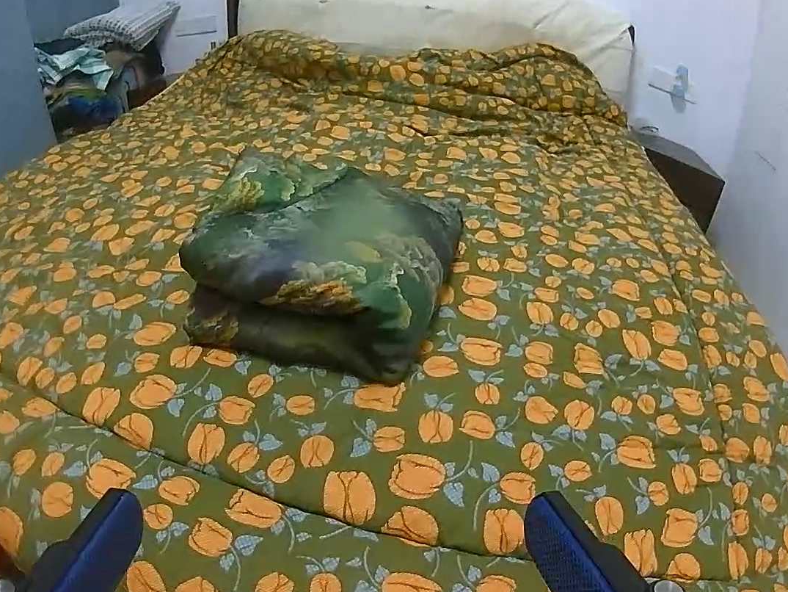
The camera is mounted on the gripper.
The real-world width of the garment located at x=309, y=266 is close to 27.8 centimetres.
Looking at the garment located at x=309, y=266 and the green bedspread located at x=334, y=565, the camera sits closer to the green bedspread.
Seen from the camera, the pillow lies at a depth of 134.0 centimetres.
